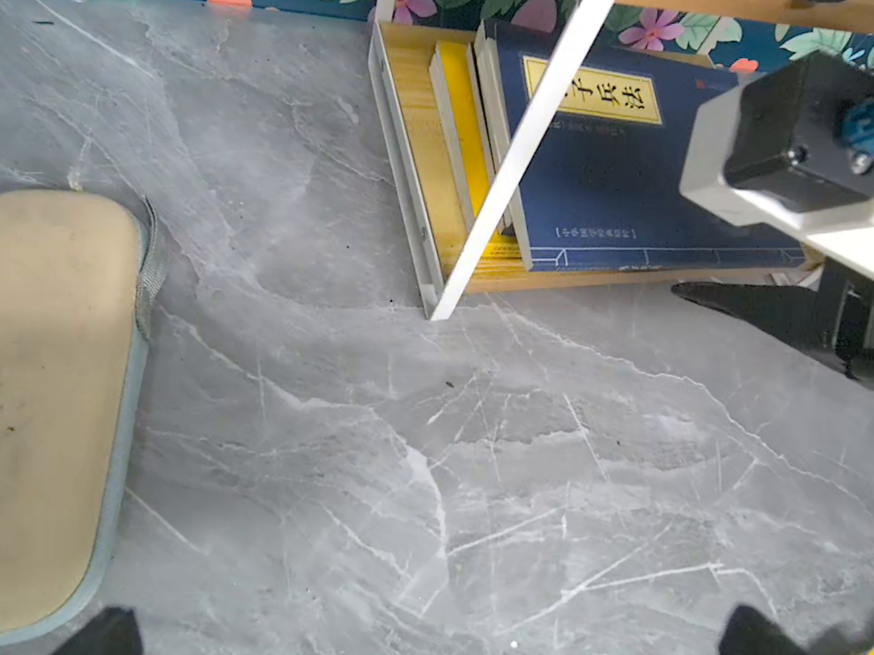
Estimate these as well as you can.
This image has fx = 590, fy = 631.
1. To move toward the pale yellow label, should the gripper go up or down in the image?
Up
2. Horizontally in the photo, is the path from the pale yellow label to the beige oblong case seen at column 0, row 505 to the right or to the left?
Left
3. Starting at the beige oblong case seen at column 0, row 505 in the picture, would you move down or up to reach the pale yellow label?
Up
4. With respect to the camera, is the pale yellow label moved farther or closer when it's brought to the beige oblong case seen at column 0, row 505?
Closer
